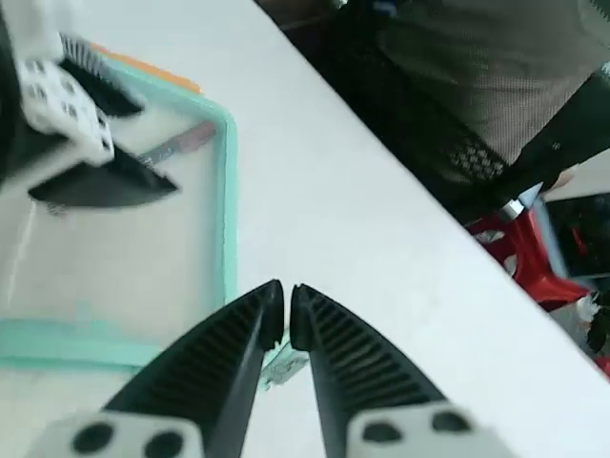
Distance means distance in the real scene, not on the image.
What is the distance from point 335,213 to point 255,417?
194 mm

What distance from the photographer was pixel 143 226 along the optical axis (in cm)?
29.2

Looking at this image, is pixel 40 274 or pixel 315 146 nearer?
pixel 40 274

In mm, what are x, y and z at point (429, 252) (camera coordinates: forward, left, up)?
(453, -120, -24)

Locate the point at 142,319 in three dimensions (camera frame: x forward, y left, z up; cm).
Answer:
(26.5, 10.6, -5.5)

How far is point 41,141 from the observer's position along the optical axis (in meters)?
0.14

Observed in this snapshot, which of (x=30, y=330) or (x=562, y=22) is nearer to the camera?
(x=30, y=330)

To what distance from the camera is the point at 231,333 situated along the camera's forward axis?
10.6cm

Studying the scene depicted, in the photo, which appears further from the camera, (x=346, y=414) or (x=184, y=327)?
(x=184, y=327)

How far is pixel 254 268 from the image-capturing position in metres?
0.33

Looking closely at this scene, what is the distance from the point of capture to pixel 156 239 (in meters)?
0.29

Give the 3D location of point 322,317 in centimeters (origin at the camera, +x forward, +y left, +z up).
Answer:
(11.4, -0.2, -2.3)

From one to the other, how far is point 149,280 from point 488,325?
1.117 feet

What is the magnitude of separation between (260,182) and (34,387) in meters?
0.21

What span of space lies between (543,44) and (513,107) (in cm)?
10.1

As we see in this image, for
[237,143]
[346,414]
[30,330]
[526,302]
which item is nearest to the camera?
[346,414]

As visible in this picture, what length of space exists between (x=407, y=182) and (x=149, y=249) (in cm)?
30.4

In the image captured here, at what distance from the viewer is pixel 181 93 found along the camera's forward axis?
1.157ft

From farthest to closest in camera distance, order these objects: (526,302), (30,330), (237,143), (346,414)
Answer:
(526,302), (237,143), (30,330), (346,414)

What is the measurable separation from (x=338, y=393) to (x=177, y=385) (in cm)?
3.3

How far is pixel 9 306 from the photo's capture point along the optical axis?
0.23m

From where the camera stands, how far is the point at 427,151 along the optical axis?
75.6 centimetres

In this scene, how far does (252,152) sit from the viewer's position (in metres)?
0.38
